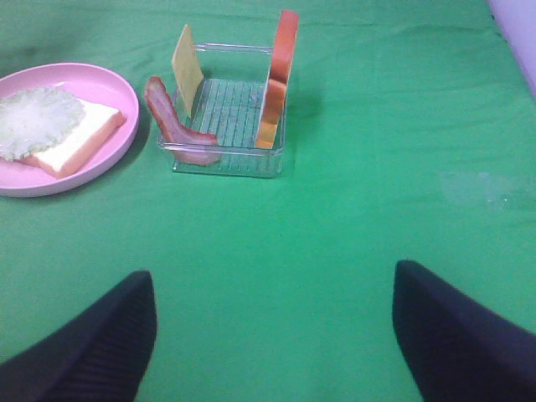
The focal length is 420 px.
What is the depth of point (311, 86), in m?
0.570
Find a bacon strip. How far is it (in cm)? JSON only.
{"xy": [176, 133], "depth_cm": 45.4}
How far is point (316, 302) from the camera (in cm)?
37.2
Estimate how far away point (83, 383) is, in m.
0.085
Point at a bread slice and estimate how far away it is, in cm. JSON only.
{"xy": [64, 158], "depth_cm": 44.5}
